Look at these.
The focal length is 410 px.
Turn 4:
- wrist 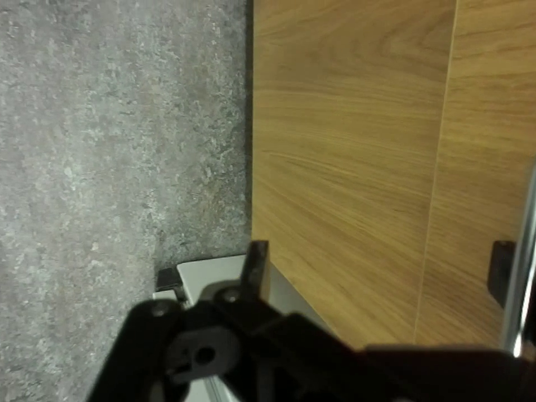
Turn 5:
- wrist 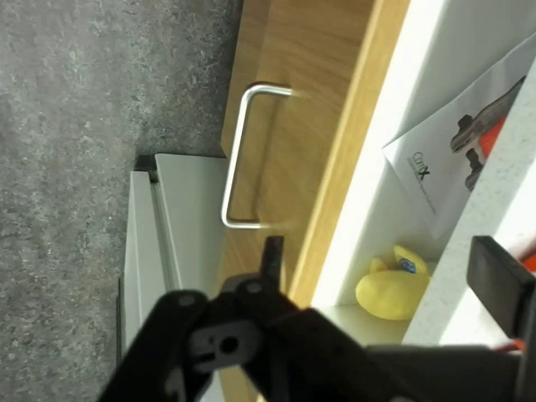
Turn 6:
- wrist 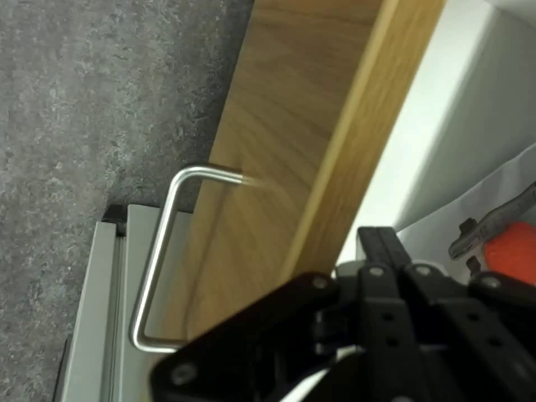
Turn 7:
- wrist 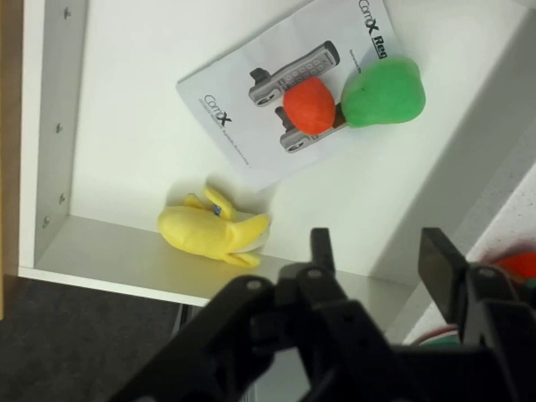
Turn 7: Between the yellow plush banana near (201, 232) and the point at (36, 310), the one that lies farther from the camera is the point at (36, 310).
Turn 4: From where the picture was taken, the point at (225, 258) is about 84.3 cm away.
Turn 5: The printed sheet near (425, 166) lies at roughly 38.5 cm from the camera.
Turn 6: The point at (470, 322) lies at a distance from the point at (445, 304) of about 0.8 cm.
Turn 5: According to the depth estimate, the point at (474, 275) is 15.5 cm from the camera.
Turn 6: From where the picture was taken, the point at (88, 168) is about 89.6 cm away.
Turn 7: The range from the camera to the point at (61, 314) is 157.6 cm.
